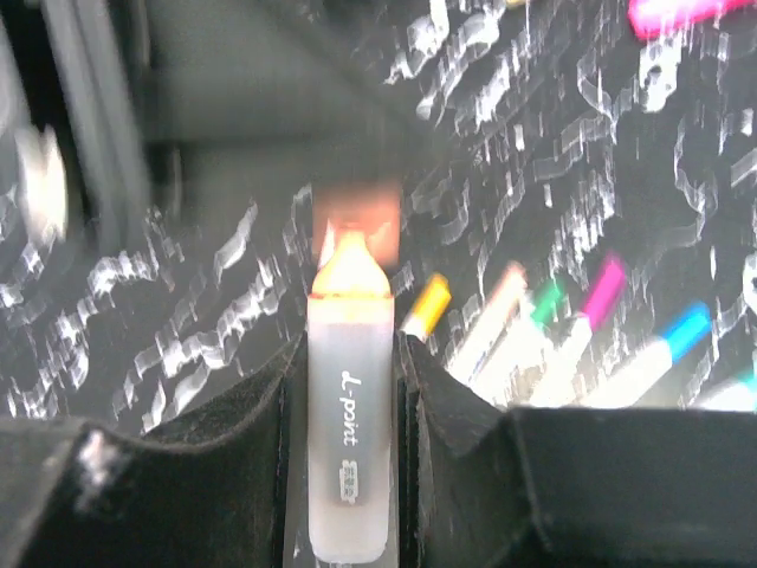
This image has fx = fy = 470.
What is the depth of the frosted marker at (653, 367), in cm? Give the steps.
Real size ≈ 1.7 cm
Opposite edges: (641, 352), (661, 376)
Apparent size = √((661 − 641)² + (376 − 352)²) = 31 px
Distance = focal length × real size / apparent size = 470 × 1.7 / 31 = 25.8 cm
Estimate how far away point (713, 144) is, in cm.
29.0
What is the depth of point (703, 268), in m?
0.27
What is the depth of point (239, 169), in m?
0.10
